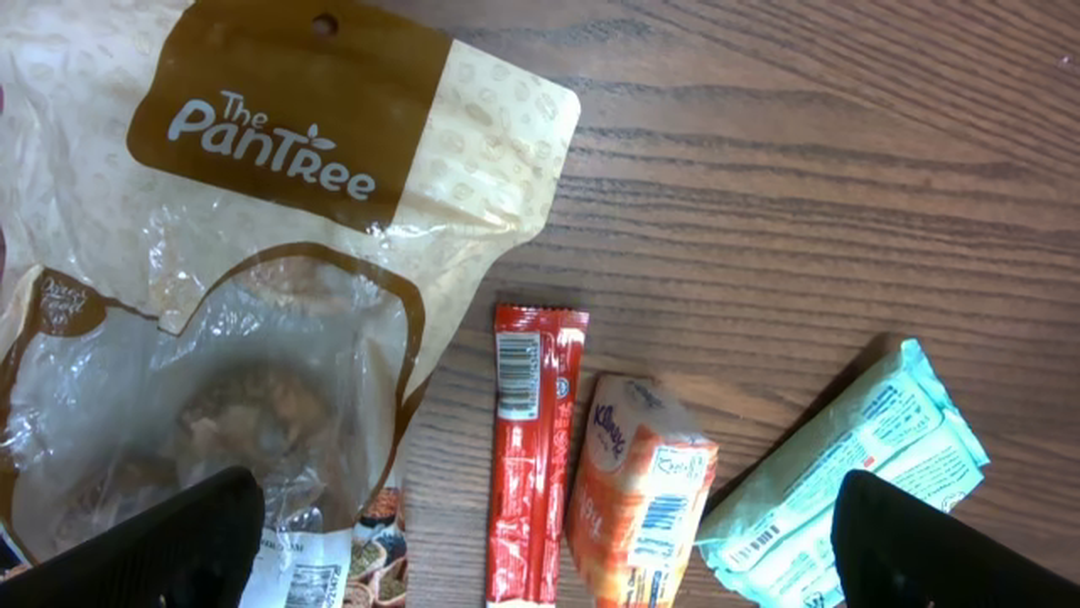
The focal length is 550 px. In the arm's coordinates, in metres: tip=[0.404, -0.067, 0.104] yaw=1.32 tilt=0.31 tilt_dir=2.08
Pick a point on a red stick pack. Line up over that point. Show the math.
Red stick pack: pixel (537, 331)
Spot straight below the gripper: (469, 326)
Gap right in the image ≈ 0.024 m
Gap up in the image ≈ 0.000 m
Image right, in the arm's axes = (cos(yaw), sin(yaw)) = (cos(1.32), sin(1.32)) = (0.248, 0.969)
Image up, in the arm's axes = (-sin(yaw), cos(yaw)) = (-0.969, 0.248)
Move = gap right · image right + gap up · image up = 0.024 · (0.248, 0.969) + 0.000 · (-0.969, 0.248) = (0.006, 0.023) m
Target = tip + move = (0.404, -0.067) + (0.006, 0.023) = (0.410, -0.044) m
Length of the move = √(0.006² + 0.023²) = 0.024 m
Lined up before the move (within 0.02 m)? 0.024 ≥ 0.02, so no
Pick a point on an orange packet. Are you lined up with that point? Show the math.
Orange packet: pixel (647, 466)
Spot straight below the gripper: (469, 326)
Gap right in the image ≈ 0.050 m
Gap up in the image ≈ -0.034 m
Image right, in the arm's axes = (cos(yaw), sin(yaw)) = (cos(1.32), sin(1.32)) = (0.248, 0.969)
Image up, in the arm's axes = (-sin(yaw), cos(yaw)) = (-0.969, 0.248)
Move = gap right · image right + gap up · image up = 0.050 · (0.248, 0.969) + (-0.034) · (-0.969, 0.248) = (0.045, 0.040) m
Target = tip + move = (0.404, -0.067) + (0.045, 0.040) = (0.449, -0.027) m
Length of the move = √(0.045² + 0.040²) = 0.060 m
Lined up (within 0.02 m)? 0.060 ≥ 0.02, so no
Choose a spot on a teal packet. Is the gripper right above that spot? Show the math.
Teal packet: pixel (890, 431)
Spot straight below the gripper: (469, 326)
Gap right in the image ≈ 0.170 m
Gap up in the image ≈ -0.046 m
Image right, in the arm's axes = (cos(yaw), sin(yaw)) = (cos(1.32), sin(1.32)) = (0.248, 0.969)
Image up, in the arm's axes = (-sin(yaw), cos(yaw)) = (-0.969, 0.248)
Move = gap right · image right + gap up · image up = 0.170 · (0.248, 0.969) + (-0.046) · (-0.969, 0.248) = (0.087, 0.153) m
Target = tip + move = (0.404, -0.067) + (0.087, 0.153) = (0.491, 0.086) m
Length of the move = √(0.087² + 0.153²) = 0.176 m
Lined up (within 0.02 m)? 0.176 ≥ 0.02, so no
